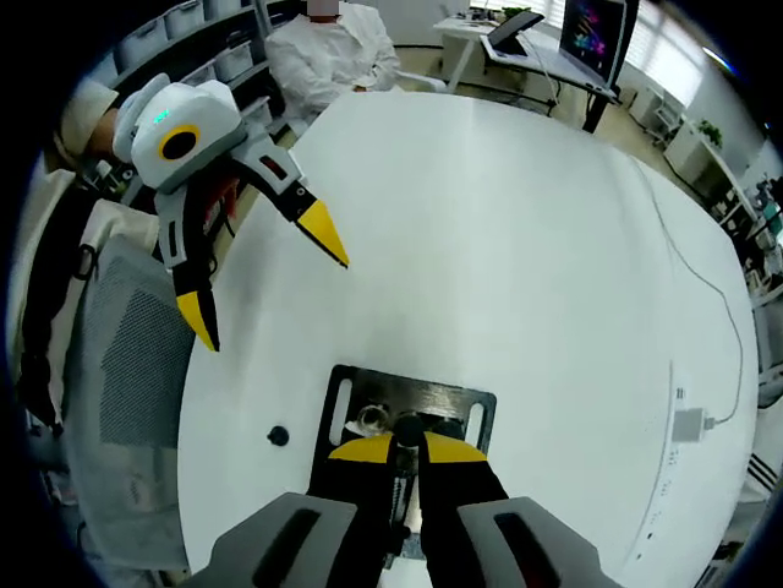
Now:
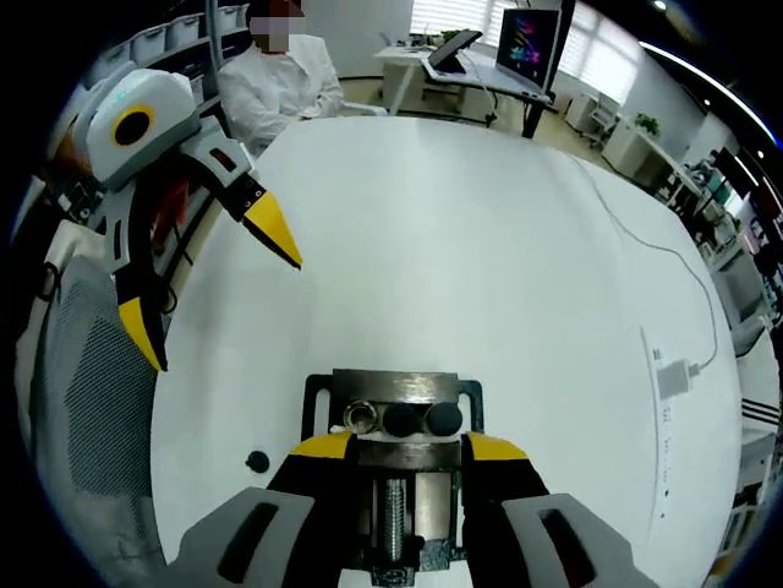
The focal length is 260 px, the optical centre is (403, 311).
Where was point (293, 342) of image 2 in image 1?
[326, 330]
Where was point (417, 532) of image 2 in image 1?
[406, 523]
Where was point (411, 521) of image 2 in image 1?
[404, 511]
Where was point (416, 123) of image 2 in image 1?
[474, 105]
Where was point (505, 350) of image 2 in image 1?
[529, 368]
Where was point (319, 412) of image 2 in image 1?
[341, 399]
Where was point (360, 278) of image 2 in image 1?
[398, 274]
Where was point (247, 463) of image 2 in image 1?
[269, 437]
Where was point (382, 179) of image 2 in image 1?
[432, 167]
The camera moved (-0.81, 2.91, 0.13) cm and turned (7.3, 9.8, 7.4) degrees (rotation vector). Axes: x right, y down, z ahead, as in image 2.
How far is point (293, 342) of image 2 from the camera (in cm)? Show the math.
In image 1: (326, 330)
Lens distortion: too large to triangulate
Depth ≈ 20.2 cm
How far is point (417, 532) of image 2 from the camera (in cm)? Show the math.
In image 1: (406, 523)
Lens distortion: too large to triangulate
Depth ≈ 12.3 cm
